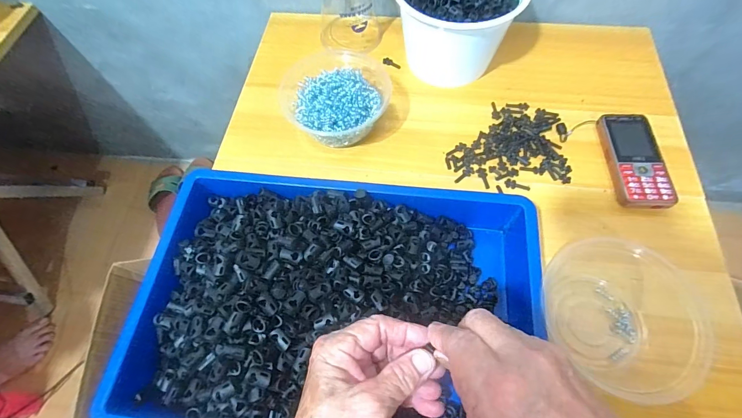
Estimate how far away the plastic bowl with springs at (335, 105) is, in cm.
47.0
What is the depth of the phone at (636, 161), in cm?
43.1
